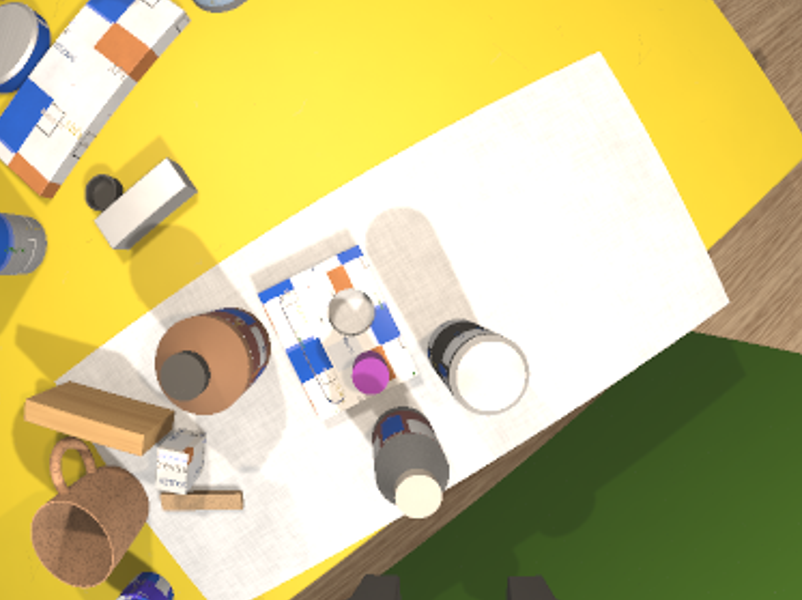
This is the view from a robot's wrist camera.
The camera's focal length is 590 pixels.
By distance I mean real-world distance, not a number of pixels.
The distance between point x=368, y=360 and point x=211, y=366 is 4.7 in.
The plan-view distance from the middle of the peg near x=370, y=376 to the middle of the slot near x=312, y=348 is 1.9 in.
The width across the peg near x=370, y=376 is 1.1 in.
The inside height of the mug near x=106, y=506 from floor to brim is 3.8 in.
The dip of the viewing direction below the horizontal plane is 85 degrees.
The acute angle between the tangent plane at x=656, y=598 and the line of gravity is 0 degrees.
